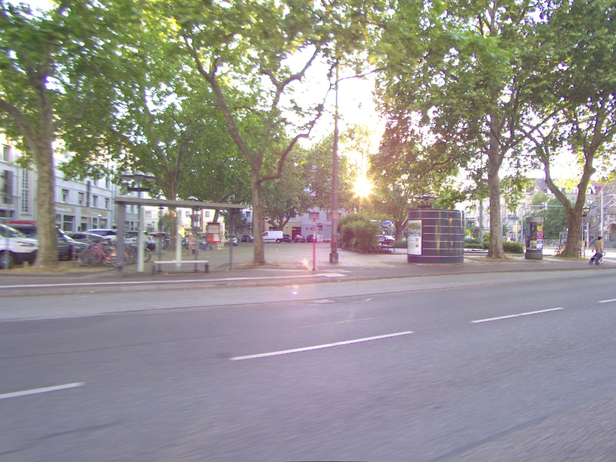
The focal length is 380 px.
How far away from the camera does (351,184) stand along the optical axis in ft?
208

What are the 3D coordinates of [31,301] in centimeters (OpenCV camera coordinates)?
(-605, 148, 867)

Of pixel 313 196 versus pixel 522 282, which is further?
pixel 313 196

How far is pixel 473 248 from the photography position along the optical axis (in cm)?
3094

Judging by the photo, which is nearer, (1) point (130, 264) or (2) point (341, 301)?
(2) point (341, 301)

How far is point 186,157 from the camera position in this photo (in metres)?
38.2

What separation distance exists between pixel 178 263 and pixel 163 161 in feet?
60.8

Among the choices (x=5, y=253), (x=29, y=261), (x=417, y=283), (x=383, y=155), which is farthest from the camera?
(x=383, y=155)

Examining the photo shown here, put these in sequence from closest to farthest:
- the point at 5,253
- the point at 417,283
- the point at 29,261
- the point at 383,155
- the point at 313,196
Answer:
the point at 417,283
the point at 5,253
the point at 29,261
the point at 383,155
the point at 313,196

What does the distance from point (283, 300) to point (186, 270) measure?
6.17 metres

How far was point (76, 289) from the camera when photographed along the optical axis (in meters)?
10.3

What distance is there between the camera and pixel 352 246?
29.8m

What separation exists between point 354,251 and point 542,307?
1955 cm

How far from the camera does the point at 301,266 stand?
16585 millimetres

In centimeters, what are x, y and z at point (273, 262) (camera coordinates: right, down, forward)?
(-157, 138, 1751)

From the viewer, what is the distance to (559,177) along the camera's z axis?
36114 millimetres

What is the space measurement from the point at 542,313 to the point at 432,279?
21.7 ft

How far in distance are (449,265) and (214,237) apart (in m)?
11.2

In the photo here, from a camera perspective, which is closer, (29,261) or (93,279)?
(93,279)

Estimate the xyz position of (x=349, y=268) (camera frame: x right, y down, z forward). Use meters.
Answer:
(1.74, 1.53, 15.76)

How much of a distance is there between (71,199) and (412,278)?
5089cm

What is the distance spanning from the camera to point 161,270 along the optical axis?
14170 mm

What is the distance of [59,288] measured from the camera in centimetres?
1013
